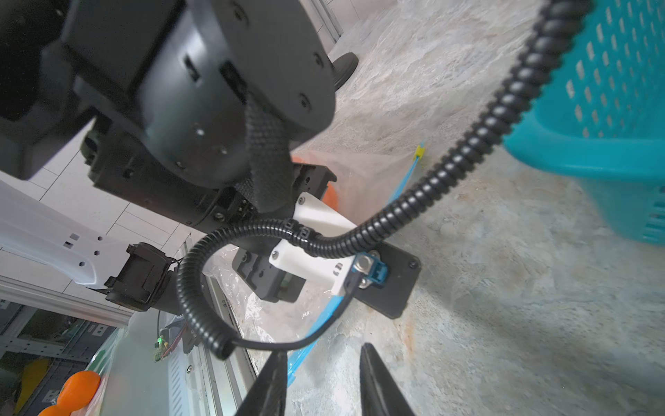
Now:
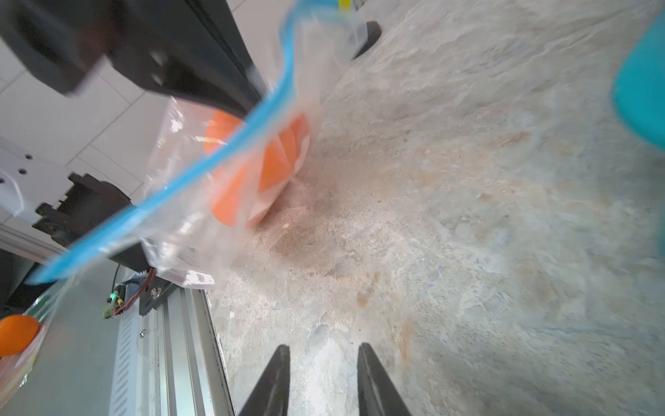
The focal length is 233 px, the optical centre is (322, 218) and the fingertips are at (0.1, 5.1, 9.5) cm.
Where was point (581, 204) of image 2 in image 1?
[541, 190]
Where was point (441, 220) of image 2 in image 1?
[428, 224]
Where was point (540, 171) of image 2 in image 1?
[505, 166]
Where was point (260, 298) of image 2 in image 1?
[284, 321]
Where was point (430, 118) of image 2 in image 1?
[409, 133]
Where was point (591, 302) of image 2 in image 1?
[558, 275]
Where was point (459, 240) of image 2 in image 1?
[444, 239]
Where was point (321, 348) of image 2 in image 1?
[341, 355]
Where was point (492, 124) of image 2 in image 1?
[461, 130]
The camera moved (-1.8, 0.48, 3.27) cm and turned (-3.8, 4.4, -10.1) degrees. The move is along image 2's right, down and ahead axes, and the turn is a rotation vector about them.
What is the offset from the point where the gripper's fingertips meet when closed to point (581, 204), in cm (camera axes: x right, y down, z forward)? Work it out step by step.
Same point in image 1: (541, 190)
Lens distortion: small
Without the rotation = (541, 190) rotated by (3.8, -4.4, 10.1) degrees = (513, 212)
Disparity in x = 513 − 581 = -68 px
Pixels from centre = 513 − 322 = 191 px
Depth = (focal length × move right − pixels from centre × move ahead) / disparity = (233 × (-1.8) − 191 × 3.27) / (-68) = (-419.4 − 624.57) / (-68) = -1043.97 / (-68) = 15.4 cm
Right of the camera = (x − centre x) × depth / focal length = (581 − 322) × 15.4 / 233 = 17.1 cm
Down from the camera = (y − centre y) × depth / focal length = (204 − 218) × 15.4 / 233 = -0.9 cm
Offset = (right, down, depth) − fingertips = (17.1, -0.9, 15.4) − (0.1, 5.1, 9.5) = (17.0, -6.0, 5.9) cm
Would closing now pinch that exact spot? no
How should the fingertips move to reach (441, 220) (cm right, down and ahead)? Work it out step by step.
Same point in image 1: (428, 224)
Lens distortion: small
Without the rotation = (428, 224) rotated by (3.8, -4.4, 10.1) degrees = (406, 225)
Disparity in x = 406 − 441 = -35 px
Pixels from centre = 406 − 322 = 84 px
Depth = (focal length × move right − pixels from centre × move ahead) / disparity = (233 × (-1.8) − 84 × 3.27) / (-35) = (-419.4 − 274.68) / (-35) = -694.08 / (-35) = 19.8 cm
Right of the camera = (x − centre x) × depth / focal length = (441 − 322) × 19.8 / 233 = 10.1 cm
Down from the camera = (y − centre y) × depth / focal length = (220 − 218) × 19.8 / 233 = 0.2 cm
Offset = (right, down, depth) − fingertips = (10.1, 0.2, 19.8) − (0.1, 5.1, 9.5) = (10.0, -4.9, 10.3) cm
Would closing now pinch that exact spot? no
